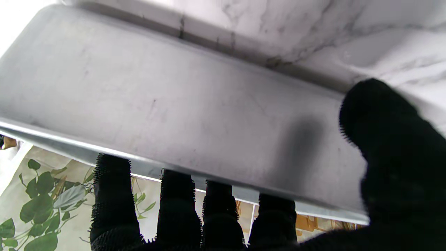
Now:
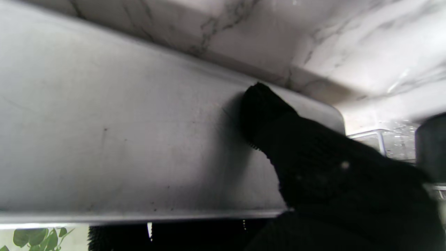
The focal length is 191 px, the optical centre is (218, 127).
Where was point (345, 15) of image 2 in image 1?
[381, 69]
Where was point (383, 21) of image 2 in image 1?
[410, 78]
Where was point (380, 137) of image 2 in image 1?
hidden
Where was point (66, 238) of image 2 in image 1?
[68, 223]
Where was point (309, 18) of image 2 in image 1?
[353, 67]
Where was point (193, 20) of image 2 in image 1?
[264, 54]
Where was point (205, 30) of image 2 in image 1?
[269, 62]
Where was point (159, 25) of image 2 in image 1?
[237, 53]
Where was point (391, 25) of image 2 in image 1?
[417, 83]
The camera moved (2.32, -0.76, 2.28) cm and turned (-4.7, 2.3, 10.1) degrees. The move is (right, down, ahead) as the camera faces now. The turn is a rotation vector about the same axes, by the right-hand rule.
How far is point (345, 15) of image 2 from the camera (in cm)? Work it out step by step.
In image 1: (381, 69)
Lens distortion: small
With the camera's turn undone = (381, 69) rotated by (4.7, -2.3, -10.1) degrees = (360, 26)
Shift in x = 360 - 345 = 15 px
Pixels from centre = 360 - 218 = 142 px
Depth = (focal length · move right - pixels from centre · move ahead) / shift = (191 · 2.32 - 142 · 2.28) / 15 = (443.12 - 323.76) / 15 = 119.36 / 15 = 8.0 cm
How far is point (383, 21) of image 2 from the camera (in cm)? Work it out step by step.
In image 1: (410, 78)
Lens distortion: small
With the camera's turn undone = (410, 78) rotated by (4.7, -2.3, -10.1) degrees = (388, 31)
Shift in y = 31 - 21 = 10 px
Pixels from centre = 31 - 127 = -96 px
Depth = (focal length · move down - pixels from centre · move ahead) / shift = (191 · (-0.76) - (-96) · 2.28) / 10 = (-145.16 - (-218.88)) / 10 = 73.72 / 10 = 7.4 cm
